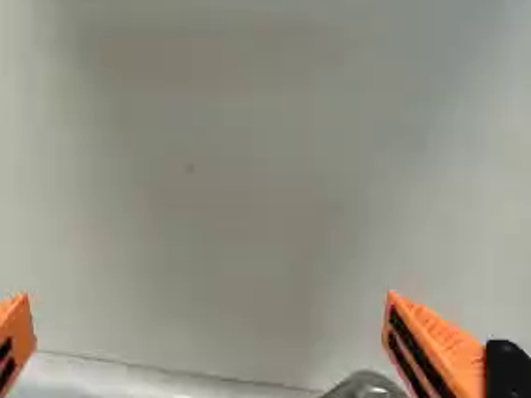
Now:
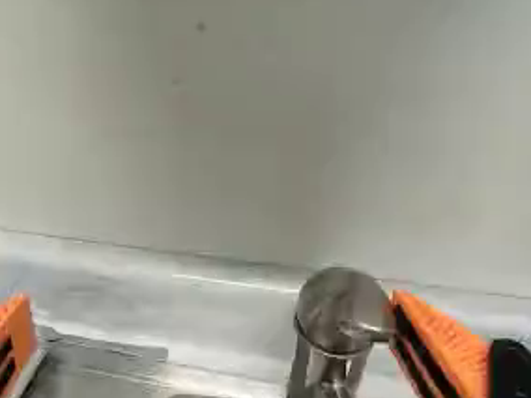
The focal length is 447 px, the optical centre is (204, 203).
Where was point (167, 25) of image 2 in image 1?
[155, 163]
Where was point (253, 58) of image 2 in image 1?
[235, 193]
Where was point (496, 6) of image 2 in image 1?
[455, 154]
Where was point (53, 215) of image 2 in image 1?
[41, 330]
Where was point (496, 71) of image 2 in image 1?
[462, 209]
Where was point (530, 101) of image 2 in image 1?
[496, 235]
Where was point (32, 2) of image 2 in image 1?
[31, 141]
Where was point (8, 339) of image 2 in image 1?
on the gripper
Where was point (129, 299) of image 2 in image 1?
out of view
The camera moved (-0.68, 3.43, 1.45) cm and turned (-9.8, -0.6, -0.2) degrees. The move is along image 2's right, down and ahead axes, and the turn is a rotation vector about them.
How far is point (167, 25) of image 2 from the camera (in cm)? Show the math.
In image 1: (155, 163)
Lens distortion: small
Corrected for the turn = (155, 163) rotated by (9.8, 0.6, 0.2) degrees = (159, 84)
Shift in y = 84 - 25 = 59 px
Pixels from centre = 84 - 203 = -119 px
Depth = (focal length * move down - pixels from centre * move ahead) / shift = (447 * 3.43 - (-119) * 1.45) / 59 = (1533.21 - (-172.55)) / 59 = 1705.76 / 59 = 28.9 cm
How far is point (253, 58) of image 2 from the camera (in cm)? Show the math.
In image 1: (235, 193)
Lens distortion: small
Corrected for the turn = (235, 193) rotated by (9.8, 0.6, 0.2) degrees = (241, 116)
Shift in y = 116 - 58 = 58 px
Pixels from centre = 116 - 203 = -87 px
Depth = (focal length * move down - pixels from centre * move ahead) / shift = (447 * 3.43 - (-87) * 1.45) / 58 = (1533.21 - (-126.15)) / 58 = 1659.36 / 58 = 28.6 cm
